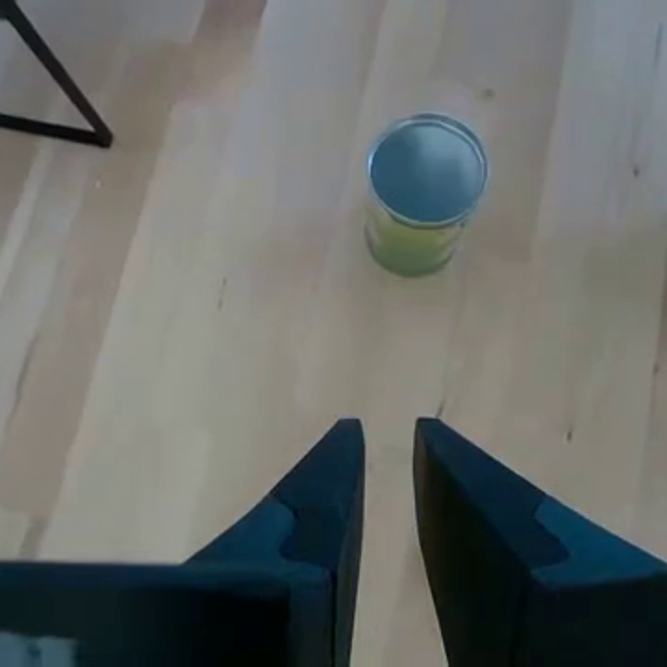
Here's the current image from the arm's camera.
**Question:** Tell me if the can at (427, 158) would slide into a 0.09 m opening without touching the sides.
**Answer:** Yes.

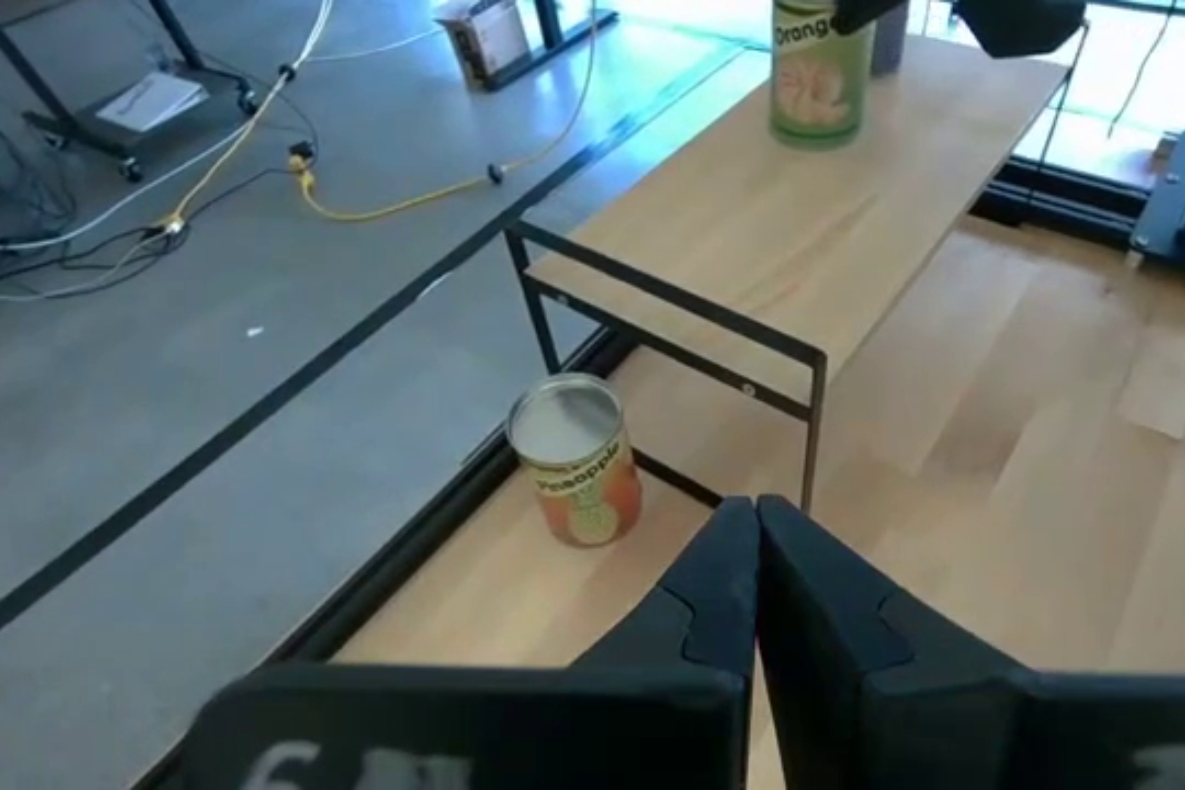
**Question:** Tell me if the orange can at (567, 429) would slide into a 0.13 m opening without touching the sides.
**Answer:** Yes.

